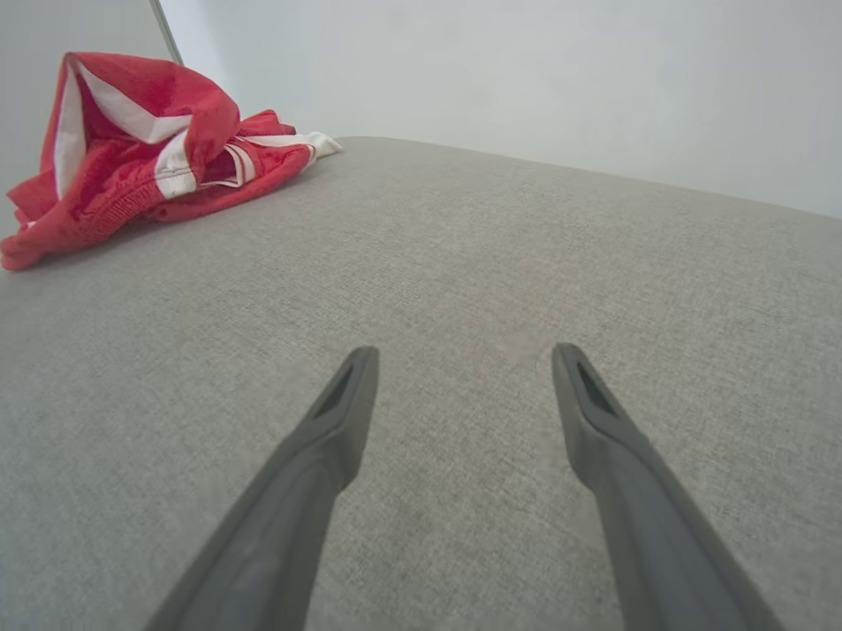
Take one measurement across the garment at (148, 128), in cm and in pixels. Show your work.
Physical size ~ 12.4 cm
Edges: (126, 54), (176, 221)
Size in the image = sqrt((176 - 126)**2 + (221 - 54)**2) = 174 px
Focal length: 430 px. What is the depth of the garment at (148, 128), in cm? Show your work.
Distance = focal length * physical size / size in the image = 430 * 12.4 / 174 = 30.6 cm
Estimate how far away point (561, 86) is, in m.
0.535
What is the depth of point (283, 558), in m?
0.061
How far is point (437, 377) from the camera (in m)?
0.187
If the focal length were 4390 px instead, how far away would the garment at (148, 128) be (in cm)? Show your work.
Distance = focal length * physical size / size in the image = 4390 * 12.4 / 174 = 312.9 cm
